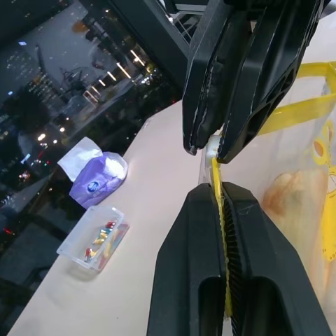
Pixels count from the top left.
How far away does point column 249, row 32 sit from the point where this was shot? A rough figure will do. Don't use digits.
Ten centimetres.
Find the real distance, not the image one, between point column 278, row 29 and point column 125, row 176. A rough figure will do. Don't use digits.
Fifty-six centimetres.
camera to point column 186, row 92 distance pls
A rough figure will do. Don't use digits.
Ten centimetres.
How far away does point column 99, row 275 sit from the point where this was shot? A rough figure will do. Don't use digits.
Forty-one centimetres.
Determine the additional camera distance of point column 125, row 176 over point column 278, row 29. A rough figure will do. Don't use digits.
Fifty-four centimetres.
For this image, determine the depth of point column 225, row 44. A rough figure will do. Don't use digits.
Ten centimetres.
